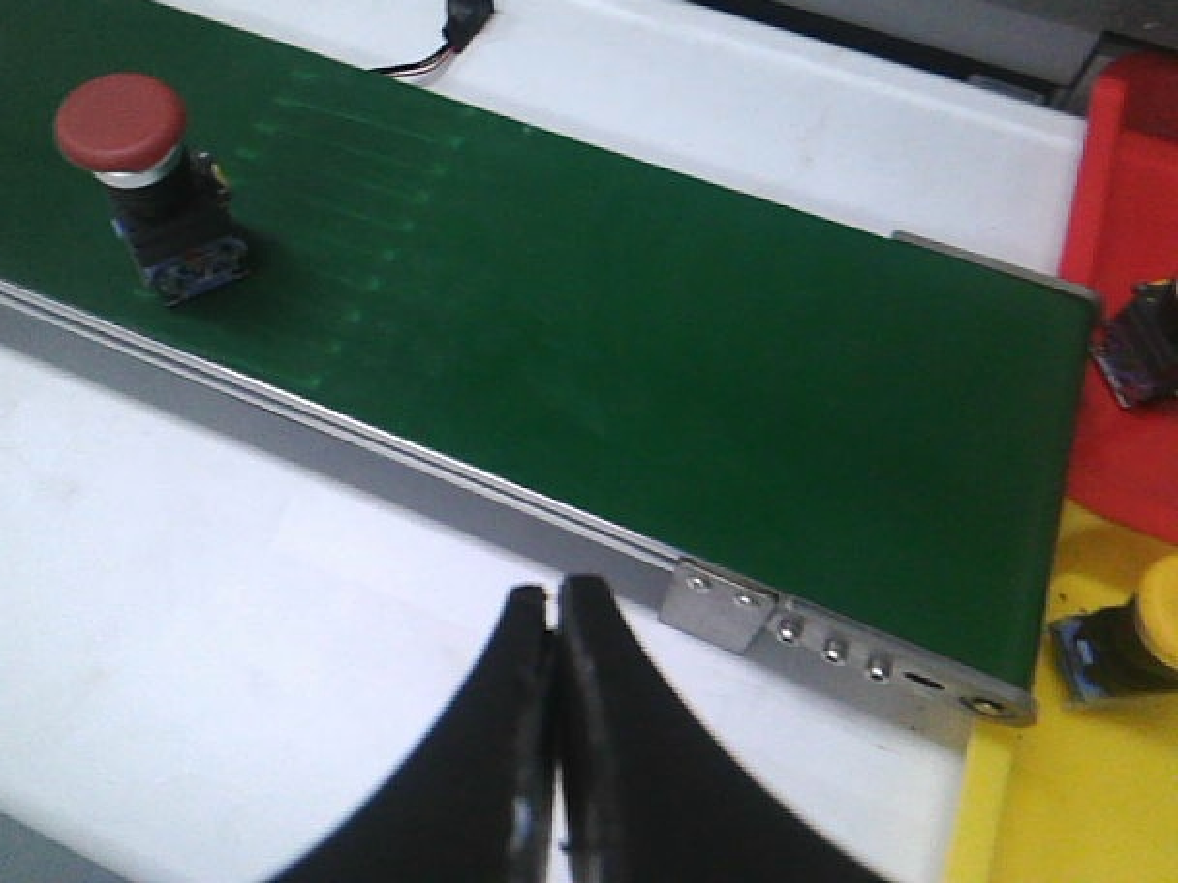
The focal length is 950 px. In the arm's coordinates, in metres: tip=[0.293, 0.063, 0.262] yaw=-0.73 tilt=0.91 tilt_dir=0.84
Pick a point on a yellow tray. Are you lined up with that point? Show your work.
Yellow tray: at (1082, 789)
Spot straight below the gripper: (578, 870)
Offset right in the picture ≈ 0.174 m
Offset up in the picture ≈ 0.024 m
Picture right, in the arm's axes = (cos(yaw), sin(yaw)) = (cos(-0.73), sin(-0.73)) = (0.745, -0.667)
Picture up, in the arm's axes = (-sin(yaw), cos(yaw)) = (0.667, 0.745)
Move = offset right × picture right + offset up × picture up = 0.174 × (0.745, -0.667) + 0.024 × (0.667, 0.745) = (0.146, -0.098) m
Target = tip + move = (0.293, 0.063) + (0.146, -0.098) = (0.439, -0.035) m
Distance to move = √(0.146² + (-0.098)²) = 0.176 m
Lined up (within 0.02 m)? 0.176 ≥ 0.02, so no
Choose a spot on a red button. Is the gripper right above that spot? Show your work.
Red button: at (142, 184)
Spot straight below the gripper: (578, 870)
Offset right in the picture ≈ -0.132 m
Offset up in the picture ≈ 0.182 m
Picture right, in the arm's axes = (cos(yaw), sin(yaw)) = (cos(-0.73), sin(-0.73)) = (0.745, -0.667)
Picture up, in the arm's axes = (-sin(yaw), cos(yaw)) = (0.667, 0.745)
Move = offset right × picture right + offset up × picture up = -0.132 × (0.745, -0.667) + 0.182 × (0.667, 0.745) = (0.023, 0.224) m
Target = tip + move = (0.293, 0.063) + (0.023, 0.224) = (0.316, 0.287) m
Distance to move = √(0.023² + 0.224²) = 0.225 m
Lined up (within 0.02 m)? 0.225 ≥ 0.02, so no
